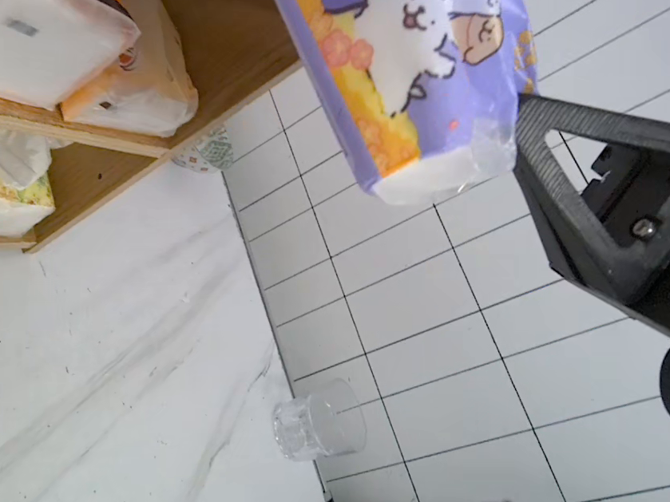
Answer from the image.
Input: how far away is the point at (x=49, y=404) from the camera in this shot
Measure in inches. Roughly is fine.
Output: 15 inches
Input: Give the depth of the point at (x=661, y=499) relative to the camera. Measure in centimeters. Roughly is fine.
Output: 68 centimeters
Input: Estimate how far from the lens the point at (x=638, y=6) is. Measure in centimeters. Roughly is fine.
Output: 72 centimeters
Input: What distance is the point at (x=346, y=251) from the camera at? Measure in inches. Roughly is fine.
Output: 33 inches
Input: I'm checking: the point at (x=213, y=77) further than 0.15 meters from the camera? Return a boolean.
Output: true
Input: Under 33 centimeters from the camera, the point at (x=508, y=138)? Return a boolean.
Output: true
